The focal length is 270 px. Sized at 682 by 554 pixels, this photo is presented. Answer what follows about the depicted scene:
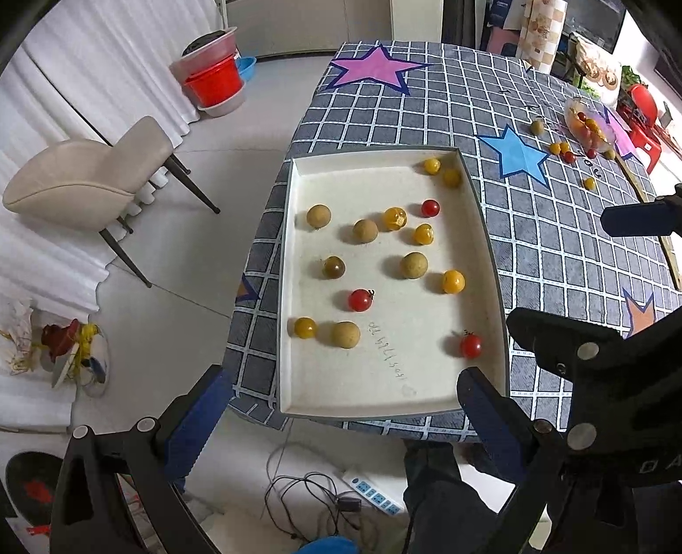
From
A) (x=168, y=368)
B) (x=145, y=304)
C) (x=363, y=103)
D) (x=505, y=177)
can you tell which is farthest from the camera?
(x=145, y=304)

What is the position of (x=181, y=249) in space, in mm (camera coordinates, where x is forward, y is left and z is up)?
(1027, 692, 126)

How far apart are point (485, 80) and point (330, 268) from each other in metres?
0.517

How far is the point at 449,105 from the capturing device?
361 millimetres

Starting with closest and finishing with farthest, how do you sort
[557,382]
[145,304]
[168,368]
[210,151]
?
[557,382], [168,368], [145,304], [210,151]

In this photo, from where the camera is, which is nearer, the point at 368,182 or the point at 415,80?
the point at 368,182

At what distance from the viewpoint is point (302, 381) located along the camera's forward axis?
25.0 cm

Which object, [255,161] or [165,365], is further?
[255,161]

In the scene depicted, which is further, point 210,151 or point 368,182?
point 210,151

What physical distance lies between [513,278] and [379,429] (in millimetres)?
215

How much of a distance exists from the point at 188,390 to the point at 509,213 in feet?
3.482

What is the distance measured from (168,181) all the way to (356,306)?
1.466 m

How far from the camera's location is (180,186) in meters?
1.167

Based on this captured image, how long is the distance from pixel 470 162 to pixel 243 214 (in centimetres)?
91.6

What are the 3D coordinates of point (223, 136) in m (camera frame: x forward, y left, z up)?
(1.245, 0.639, 0.774)

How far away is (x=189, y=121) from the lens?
1327 mm

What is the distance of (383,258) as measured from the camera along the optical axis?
0.282m

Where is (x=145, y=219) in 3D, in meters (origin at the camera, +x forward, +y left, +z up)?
(1.144, 1.035, 0.320)

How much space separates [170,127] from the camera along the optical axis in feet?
3.937

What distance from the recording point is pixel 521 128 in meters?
0.332

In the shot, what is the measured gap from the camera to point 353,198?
31.4 centimetres

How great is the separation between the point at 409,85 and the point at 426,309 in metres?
0.412

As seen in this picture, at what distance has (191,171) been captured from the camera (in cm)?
118.9
